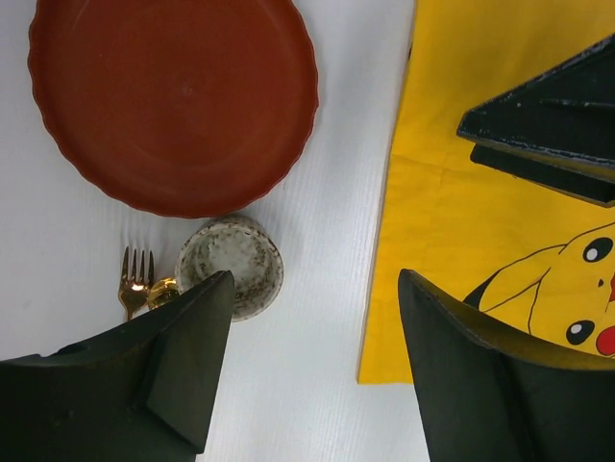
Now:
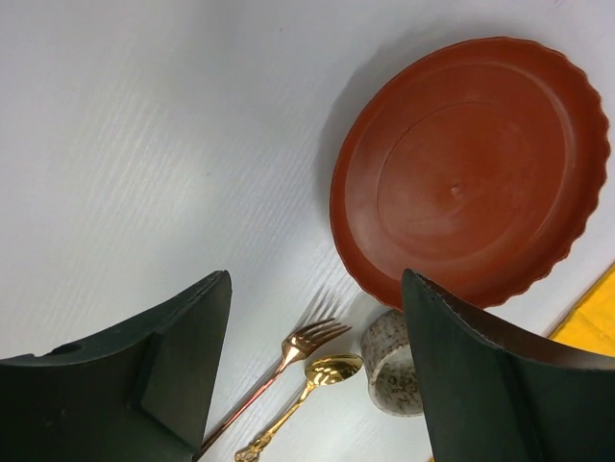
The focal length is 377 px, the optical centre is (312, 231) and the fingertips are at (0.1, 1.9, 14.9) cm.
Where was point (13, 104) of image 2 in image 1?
out of view
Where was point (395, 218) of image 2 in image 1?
[142, 129]
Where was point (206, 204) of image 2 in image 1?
out of view
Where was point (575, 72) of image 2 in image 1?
out of view
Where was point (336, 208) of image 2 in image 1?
[63, 136]
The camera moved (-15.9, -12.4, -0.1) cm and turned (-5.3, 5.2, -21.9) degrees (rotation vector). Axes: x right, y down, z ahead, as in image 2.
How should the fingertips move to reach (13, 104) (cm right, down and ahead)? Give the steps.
Match in image 1: out of view, so can't triangulate
Depth by eye ≈ 18.7 cm
Right of the camera ≈ -15.0 cm
Down from the camera ≈ -6.4 cm
Offset = (right, down, depth) − fingertips = (-15.0, -6.4, 18.7) − (0.1, 1.9, 14.9) = (-15.1, -8.3, 3.8) cm
Between the fingers? no
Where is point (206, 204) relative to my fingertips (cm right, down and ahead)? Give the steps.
Match in image 1: out of view, so can't triangulate
Depth by eye ≈ 22.1 cm
Right of the camera = (x − centre x) × depth ÷ focal length = (206 − 312) × 22.1 ÷ 377 = -6.2 cm
Down from the camera = (y − centre y) × depth ÷ focal length = (204 − 231) × 22.1 ÷ 377 = -1.6 cm
Offset = (right, down, depth) − fingertips = (-6.2, -1.6, 22.1) − (0.1, 1.9, 14.9) = (-6.3, -3.5, 7.2) cm
Between the fingers? no
